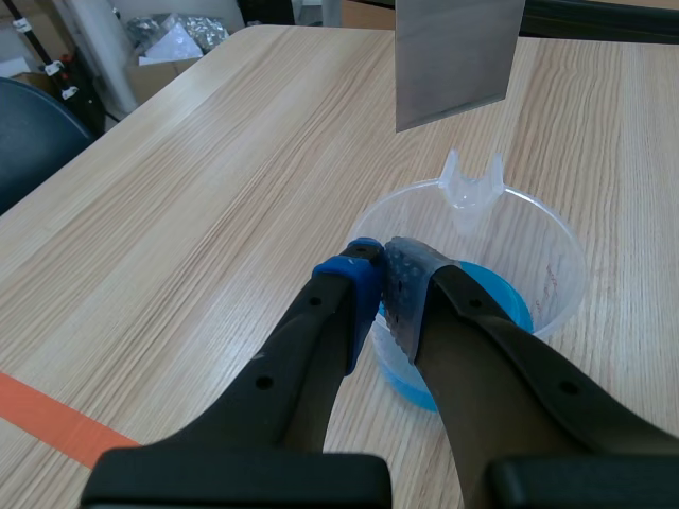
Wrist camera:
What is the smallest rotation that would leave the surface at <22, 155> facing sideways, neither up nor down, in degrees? 30
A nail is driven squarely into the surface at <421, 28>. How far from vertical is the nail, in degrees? 86
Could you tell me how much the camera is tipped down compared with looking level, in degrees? 48
